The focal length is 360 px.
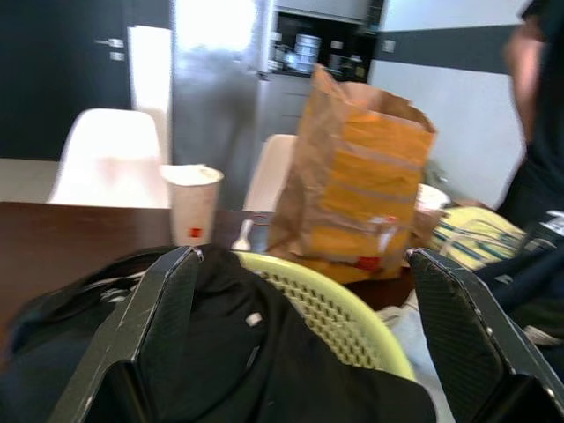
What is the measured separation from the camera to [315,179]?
455 mm

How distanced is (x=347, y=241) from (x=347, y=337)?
0.16m

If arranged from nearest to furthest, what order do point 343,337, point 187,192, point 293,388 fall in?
point 293,388 < point 343,337 < point 187,192

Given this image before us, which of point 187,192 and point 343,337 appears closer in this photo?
point 343,337

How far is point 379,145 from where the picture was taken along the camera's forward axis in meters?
0.41

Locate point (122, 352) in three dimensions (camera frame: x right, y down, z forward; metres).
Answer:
(-0.031, 0.027, 0.067)

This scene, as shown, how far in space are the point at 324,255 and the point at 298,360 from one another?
237 millimetres

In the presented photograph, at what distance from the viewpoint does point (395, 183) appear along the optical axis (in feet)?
1.45

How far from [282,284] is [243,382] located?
0.564 ft

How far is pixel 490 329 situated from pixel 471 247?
0.65m

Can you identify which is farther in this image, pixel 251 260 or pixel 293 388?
pixel 251 260

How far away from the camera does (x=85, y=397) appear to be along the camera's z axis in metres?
0.06

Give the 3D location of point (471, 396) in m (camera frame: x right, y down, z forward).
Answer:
(0.040, 0.039, 0.075)

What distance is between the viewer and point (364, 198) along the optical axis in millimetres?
448

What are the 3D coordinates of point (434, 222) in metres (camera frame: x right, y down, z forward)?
(0.248, 0.019, 0.590)

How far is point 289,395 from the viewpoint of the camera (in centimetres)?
23.6

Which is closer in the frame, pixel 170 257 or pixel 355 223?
pixel 170 257

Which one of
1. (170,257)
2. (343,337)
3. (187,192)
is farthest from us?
(187,192)

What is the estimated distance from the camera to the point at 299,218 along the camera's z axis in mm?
504

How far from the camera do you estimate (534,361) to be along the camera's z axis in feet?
0.22

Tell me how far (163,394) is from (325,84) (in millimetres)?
472

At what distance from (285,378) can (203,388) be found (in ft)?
0.19

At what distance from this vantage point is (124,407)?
0.221 ft
